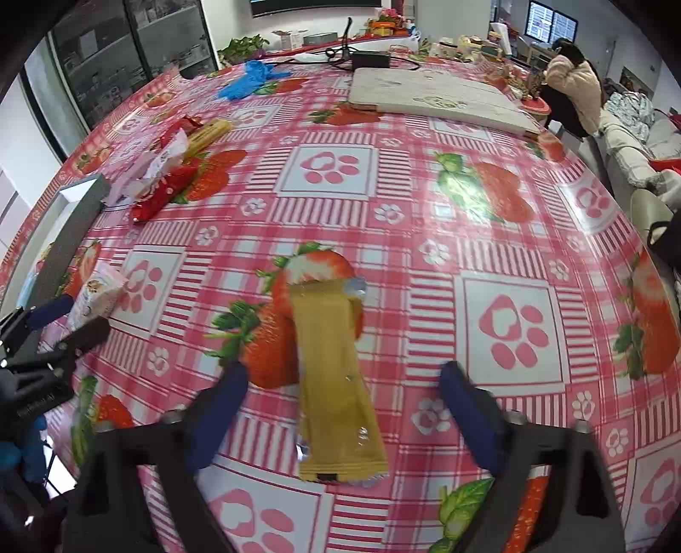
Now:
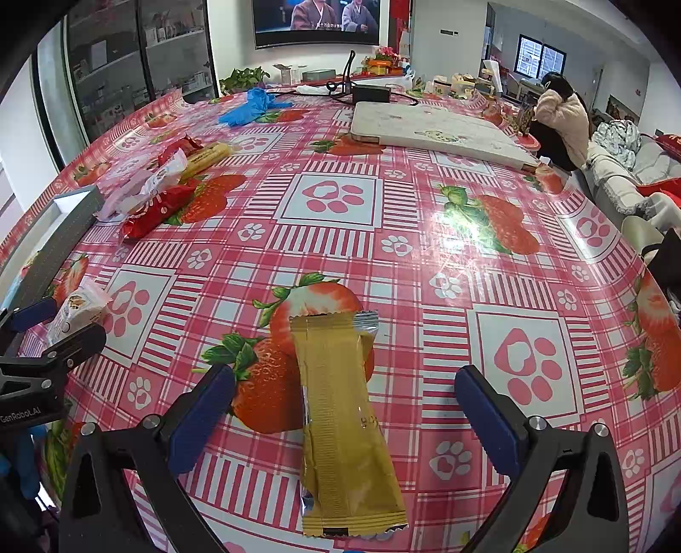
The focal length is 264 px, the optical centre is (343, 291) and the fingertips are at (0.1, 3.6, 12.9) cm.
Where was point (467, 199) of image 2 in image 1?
[462, 166]
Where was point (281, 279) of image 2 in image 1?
[281, 249]
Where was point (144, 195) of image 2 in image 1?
[149, 178]
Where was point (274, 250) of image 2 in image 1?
[275, 223]
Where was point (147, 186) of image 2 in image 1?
[152, 169]
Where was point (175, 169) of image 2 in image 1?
[177, 151]
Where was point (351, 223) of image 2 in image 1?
[346, 193]
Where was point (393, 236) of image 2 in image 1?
[386, 205]
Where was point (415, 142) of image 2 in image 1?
[413, 109]
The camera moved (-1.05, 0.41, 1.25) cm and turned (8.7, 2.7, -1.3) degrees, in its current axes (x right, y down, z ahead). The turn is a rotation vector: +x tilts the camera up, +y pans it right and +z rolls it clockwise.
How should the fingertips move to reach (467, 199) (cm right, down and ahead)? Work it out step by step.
In image 1: (462, 166)
Lens distortion: too large to triangulate
Depth by eye ≈ 19.6 cm
Right of the camera ≈ 10.5 cm
Down from the camera ≈ -7.8 cm
Offset = (right, down, depth) - fingertips = (10.5, -7.8, 19.6) - (0.1, 3.6, 12.9) = (10.4, -11.4, 6.7) cm
Would closing now pinch that exact spot? no
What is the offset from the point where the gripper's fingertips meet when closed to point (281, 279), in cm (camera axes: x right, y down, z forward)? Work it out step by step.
In image 1: (281, 249)
Lens distortion: small
Corrected for the turn = (281, 249) rotated by (-8.7, -2.7, 1.3) degrees = (269, 288)
Disparity in x = 269 - 281 = -12 px
Pixels from centre = 269 - 343 = -74 px
Depth = (focal length × move right - pixels from centre × move ahead) / disparity = (264 × (-1.05) - (-74) × 1.25) / (-12) = (-277.2 - (-92.5)) / (-12) = -184.7 / (-12) = 15.4 cm
Right of the camera = (x - centre x) × depth / focal length = (281 - 343) × 15.4 / 264 = -3.6 cm
Down from the camera = (y - centre y) × depth / focal length = (279 - 291) × 15.4 / 264 = -0.7 cm
Offset = (right, down, depth) - fingertips = (-3.6, -0.7, 15.4) - (0.1, 3.6, 12.9) = (-3.7, -4.3, 2.5) cm
Would closing now pinch that exact spot? no
